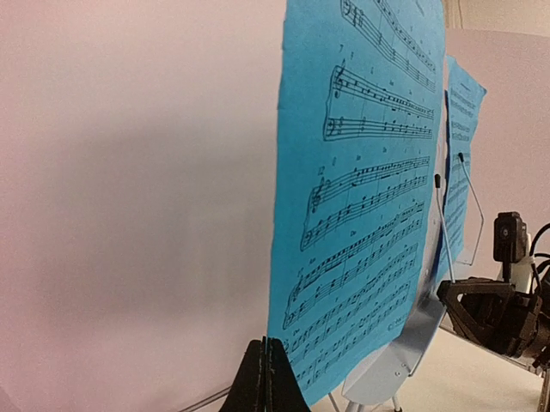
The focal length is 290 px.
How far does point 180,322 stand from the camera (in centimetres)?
51.1

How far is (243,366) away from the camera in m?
0.074

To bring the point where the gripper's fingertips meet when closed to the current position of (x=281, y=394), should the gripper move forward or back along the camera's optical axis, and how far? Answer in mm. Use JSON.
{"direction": "back", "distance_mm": 32}

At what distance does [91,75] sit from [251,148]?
0.303m

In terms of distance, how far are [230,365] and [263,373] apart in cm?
65.9

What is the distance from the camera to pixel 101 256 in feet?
1.274

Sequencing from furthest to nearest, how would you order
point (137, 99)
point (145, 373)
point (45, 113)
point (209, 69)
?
point (145, 373)
point (209, 69)
point (137, 99)
point (45, 113)

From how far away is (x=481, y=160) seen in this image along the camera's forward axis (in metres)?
0.701

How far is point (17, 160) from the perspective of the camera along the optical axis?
0.279 metres

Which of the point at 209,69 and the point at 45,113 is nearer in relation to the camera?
the point at 45,113

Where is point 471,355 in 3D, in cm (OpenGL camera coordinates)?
(64.8, -49.0, -67.8)

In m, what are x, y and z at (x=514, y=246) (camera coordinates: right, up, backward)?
(0.256, -0.047, -0.225)

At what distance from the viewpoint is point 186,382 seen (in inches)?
21.76

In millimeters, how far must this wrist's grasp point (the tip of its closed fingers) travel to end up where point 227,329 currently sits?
554

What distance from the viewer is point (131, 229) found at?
0.414m

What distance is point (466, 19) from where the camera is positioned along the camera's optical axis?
791 mm

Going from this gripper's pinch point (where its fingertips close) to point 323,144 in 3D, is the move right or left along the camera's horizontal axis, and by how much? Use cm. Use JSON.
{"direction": "right", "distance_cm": 2.0}

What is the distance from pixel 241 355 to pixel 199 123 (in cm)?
54.1

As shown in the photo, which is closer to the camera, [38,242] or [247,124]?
[38,242]

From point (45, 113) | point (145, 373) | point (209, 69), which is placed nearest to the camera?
point (45, 113)

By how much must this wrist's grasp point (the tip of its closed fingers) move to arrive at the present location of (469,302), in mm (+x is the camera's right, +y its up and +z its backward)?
(206, -50, -142)

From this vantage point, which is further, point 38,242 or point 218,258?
point 218,258

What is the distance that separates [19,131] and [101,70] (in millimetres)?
138

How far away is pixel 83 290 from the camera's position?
1.236ft

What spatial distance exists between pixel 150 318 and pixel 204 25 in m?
0.506

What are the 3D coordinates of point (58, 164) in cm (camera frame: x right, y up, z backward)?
(-27.7, 4.9, -32.0)
